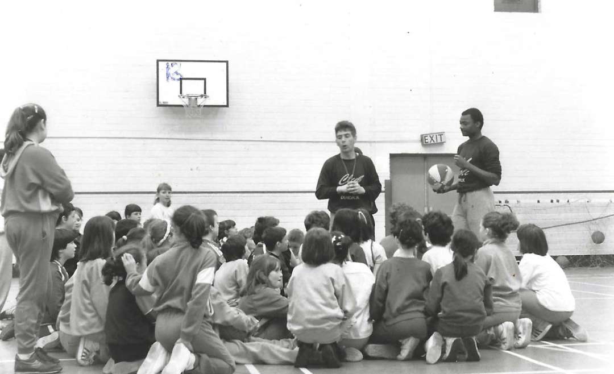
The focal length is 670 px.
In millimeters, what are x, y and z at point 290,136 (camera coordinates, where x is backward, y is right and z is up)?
(-11297, -284, 862)

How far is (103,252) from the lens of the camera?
14.7ft

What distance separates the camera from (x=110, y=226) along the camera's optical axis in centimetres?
442

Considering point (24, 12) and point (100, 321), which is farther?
point (24, 12)

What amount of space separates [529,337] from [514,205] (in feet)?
22.8

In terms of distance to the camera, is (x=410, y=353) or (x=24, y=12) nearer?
(x=410, y=353)

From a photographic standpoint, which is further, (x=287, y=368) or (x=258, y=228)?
(x=258, y=228)

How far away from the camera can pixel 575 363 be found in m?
4.37

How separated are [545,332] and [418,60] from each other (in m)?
7.13

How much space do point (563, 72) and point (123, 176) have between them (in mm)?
7910

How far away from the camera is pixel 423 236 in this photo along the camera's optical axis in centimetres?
493

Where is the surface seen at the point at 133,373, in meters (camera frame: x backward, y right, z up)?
(-4.03, -1.05, -1.13)

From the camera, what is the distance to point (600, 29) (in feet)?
39.9

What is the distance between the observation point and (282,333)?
488 cm

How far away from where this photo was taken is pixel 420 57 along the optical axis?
38.2 ft

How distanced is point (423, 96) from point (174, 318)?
8559 mm

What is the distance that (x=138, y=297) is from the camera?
403 cm

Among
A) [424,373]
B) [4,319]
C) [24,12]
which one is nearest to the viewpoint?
[424,373]

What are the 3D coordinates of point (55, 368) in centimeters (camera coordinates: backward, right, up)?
(-411, -155, -112)

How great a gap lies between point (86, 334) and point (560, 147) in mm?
9842

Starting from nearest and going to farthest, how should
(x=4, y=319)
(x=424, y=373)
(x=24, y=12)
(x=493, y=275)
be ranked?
(x=424, y=373) < (x=493, y=275) < (x=4, y=319) < (x=24, y=12)

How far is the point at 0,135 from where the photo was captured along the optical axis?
34.2 feet

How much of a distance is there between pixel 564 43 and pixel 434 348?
30.3 feet
